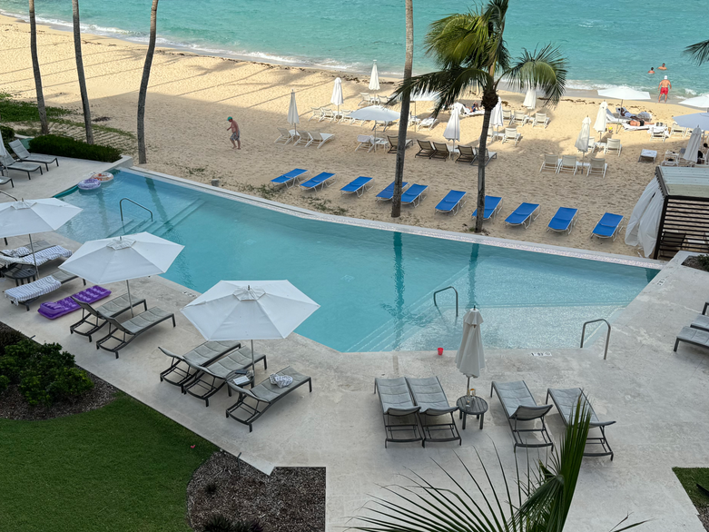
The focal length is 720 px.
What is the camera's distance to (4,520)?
8615 mm

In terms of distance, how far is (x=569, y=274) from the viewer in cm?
1597

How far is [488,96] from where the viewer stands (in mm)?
17175

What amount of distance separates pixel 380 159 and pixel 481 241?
9.14 metres

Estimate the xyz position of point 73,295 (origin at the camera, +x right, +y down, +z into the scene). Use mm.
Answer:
(-5560, 583, 13897)

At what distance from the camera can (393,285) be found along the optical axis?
15.5m

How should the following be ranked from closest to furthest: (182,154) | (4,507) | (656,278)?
(4,507) → (656,278) → (182,154)

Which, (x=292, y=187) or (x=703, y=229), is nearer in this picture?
(x=703, y=229)

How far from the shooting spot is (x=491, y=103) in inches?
680

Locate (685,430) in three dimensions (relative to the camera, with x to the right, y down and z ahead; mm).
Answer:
(4844, 2413, 10891)

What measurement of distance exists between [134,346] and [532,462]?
7017 millimetres

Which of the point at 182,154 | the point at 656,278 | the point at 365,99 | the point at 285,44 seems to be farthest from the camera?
the point at 285,44

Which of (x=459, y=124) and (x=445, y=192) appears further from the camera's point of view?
(x=459, y=124)

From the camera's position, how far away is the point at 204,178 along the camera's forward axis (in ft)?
72.7

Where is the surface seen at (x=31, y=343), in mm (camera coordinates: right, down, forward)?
(-5658, 1358, 12243)

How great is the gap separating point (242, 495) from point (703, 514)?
19.2 ft

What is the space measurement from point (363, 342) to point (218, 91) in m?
25.8

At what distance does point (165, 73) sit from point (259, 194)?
70.4 ft

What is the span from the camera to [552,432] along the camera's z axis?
10.8 m

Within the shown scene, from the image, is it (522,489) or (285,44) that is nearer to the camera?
(522,489)

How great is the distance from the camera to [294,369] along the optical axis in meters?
11.9

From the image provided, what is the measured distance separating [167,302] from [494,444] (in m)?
7.04

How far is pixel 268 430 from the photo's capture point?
34.7 feet
